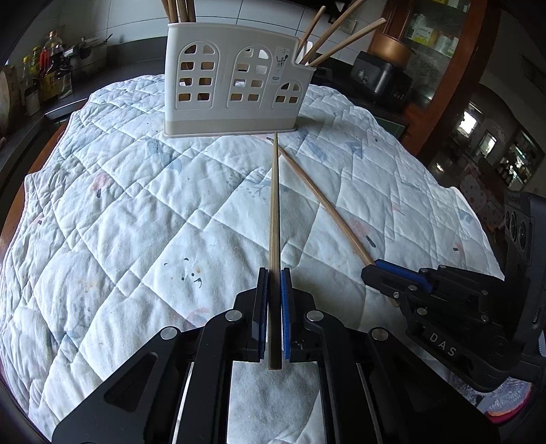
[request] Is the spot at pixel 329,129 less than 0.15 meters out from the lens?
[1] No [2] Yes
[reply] [1]
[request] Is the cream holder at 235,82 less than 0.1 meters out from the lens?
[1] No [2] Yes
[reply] [1]
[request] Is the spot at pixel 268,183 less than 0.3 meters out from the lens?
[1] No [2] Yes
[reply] [2]
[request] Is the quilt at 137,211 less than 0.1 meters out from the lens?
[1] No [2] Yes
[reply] [1]
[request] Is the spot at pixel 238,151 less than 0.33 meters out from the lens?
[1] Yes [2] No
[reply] [1]
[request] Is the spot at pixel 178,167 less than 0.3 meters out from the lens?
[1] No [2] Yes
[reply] [2]
